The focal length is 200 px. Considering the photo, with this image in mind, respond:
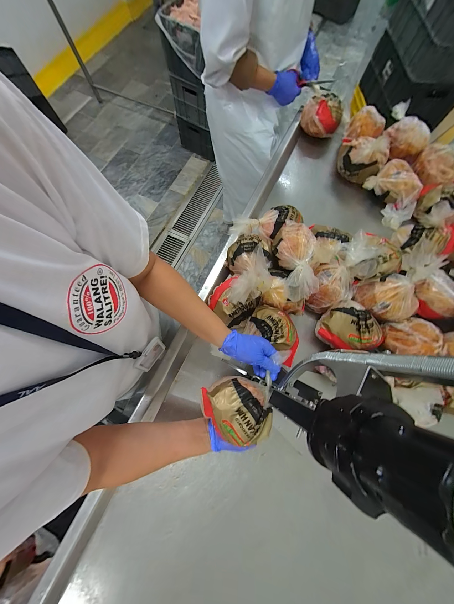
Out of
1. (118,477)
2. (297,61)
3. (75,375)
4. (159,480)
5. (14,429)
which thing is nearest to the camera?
(14,429)

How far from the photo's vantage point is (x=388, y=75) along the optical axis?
42.86 inches

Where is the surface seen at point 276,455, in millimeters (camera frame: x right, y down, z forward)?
(119, 372, 481)

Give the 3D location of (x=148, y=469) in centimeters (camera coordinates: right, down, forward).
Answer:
(-14.2, 30.4, 36.0)

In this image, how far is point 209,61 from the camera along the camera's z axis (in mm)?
586

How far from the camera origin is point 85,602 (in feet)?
1.338

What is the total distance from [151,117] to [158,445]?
2.723 metres

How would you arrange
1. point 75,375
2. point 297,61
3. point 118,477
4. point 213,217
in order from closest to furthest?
point 75,375, point 118,477, point 297,61, point 213,217

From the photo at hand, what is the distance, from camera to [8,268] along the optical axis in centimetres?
14.7

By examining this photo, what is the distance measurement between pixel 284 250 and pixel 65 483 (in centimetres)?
53.3

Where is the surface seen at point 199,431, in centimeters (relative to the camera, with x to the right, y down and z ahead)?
(-5.9, 27.7, 42.5)

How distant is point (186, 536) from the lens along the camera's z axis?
1.433 feet

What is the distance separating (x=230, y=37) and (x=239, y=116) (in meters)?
0.191

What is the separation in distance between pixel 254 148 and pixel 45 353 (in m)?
0.934

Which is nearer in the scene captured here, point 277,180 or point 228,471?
point 228,471

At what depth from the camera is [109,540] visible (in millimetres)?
434

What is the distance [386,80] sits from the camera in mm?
1113

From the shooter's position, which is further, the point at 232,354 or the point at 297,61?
the point at 297,61

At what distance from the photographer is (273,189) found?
70.7 centimetres

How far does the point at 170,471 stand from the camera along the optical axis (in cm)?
47.3

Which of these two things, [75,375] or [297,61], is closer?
[75,375]

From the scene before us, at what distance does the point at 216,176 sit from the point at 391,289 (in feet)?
5.442

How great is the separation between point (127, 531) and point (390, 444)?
23.40 inches
